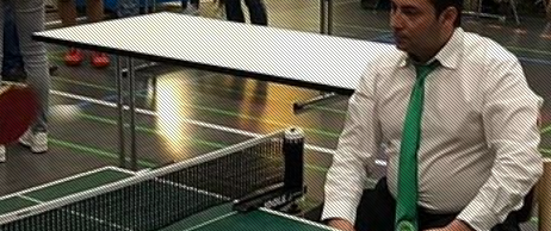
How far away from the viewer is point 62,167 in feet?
21.4

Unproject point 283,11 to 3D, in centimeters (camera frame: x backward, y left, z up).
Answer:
(-1254, -9, 117)

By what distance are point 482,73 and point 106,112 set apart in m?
4.63

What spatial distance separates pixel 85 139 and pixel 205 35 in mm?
1639

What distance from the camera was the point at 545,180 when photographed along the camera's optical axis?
3699mm

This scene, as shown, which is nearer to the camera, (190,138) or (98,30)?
(98,30)

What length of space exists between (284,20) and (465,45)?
8.07 metres

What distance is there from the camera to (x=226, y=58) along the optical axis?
5.14 m

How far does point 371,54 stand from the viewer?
17.2ft

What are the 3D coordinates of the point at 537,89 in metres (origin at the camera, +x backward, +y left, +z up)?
(-8.39, -1.97, 0.19)

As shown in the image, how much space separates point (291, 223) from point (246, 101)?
5.08 m

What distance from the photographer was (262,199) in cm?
324

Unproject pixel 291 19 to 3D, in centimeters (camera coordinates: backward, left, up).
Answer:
(-1183, -17, 101)

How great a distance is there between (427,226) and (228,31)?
2508 millimetres

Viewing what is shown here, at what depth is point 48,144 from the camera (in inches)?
274

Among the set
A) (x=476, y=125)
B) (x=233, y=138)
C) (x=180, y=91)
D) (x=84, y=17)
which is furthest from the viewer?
(x=84, y=17)

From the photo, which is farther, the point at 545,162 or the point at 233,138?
the point at 233,138

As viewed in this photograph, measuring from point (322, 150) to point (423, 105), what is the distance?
10.2ft

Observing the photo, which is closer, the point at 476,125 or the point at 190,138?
the point at 476,125

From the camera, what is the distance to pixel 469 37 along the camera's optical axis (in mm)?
3766

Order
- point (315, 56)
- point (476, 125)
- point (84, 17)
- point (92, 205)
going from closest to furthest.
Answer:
point (92, 205)
point (476, 125)
point (315, 56)
point (84, 17)

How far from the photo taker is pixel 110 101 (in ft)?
26.9

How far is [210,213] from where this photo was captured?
3.16 metres
